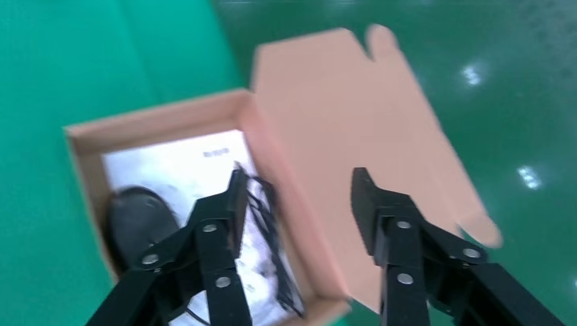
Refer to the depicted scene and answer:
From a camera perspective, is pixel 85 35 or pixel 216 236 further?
pixel 85 35

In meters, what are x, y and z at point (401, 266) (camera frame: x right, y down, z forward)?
(0.031, 0.029, 0.097)

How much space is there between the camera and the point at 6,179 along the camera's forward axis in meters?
0.296

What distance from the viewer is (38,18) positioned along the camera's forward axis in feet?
1.192

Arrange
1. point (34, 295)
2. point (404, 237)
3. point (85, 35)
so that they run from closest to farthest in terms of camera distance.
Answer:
point (404, 237), point (34, 295), point (85, 35)

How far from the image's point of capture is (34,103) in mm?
330

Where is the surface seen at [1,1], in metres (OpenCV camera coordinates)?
(-0.294, -0.166, 0.353)

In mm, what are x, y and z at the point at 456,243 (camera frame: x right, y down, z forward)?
(52, 25, 108)

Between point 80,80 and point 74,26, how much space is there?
69 millimetres

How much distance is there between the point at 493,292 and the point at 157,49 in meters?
0.420

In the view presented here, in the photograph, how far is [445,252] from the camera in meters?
0.105

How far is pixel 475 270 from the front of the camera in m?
0.097

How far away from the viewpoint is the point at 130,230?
296 mm

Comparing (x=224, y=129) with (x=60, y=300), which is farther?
(x=224, y=129)

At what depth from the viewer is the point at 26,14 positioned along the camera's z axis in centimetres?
35.9

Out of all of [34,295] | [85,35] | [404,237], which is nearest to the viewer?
[404,237]

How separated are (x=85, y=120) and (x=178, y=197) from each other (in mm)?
121

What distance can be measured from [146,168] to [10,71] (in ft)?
0.517

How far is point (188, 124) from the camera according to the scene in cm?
37.6

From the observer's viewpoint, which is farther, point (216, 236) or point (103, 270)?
point (103, 270)

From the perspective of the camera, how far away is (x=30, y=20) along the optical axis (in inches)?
14.15

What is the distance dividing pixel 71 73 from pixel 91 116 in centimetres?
5.3

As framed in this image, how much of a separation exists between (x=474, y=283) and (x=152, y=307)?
0.287 feet
